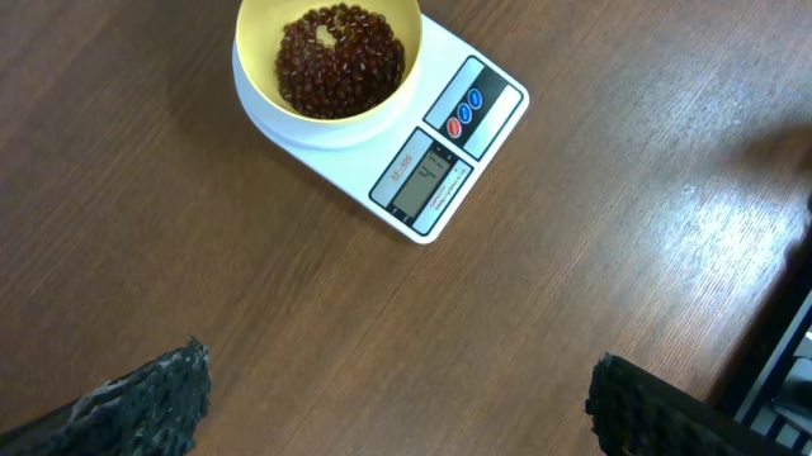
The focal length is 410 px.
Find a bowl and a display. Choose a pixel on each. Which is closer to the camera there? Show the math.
Bowl: at (407, 23), depth ~ 27.7 cm
Display: at (433, 169), depth ~ 32.0 cm
Depths: 27.7 < 32.0
Answer: bowl
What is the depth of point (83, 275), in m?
0.33
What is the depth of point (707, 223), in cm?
33.8
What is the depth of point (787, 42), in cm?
35.4
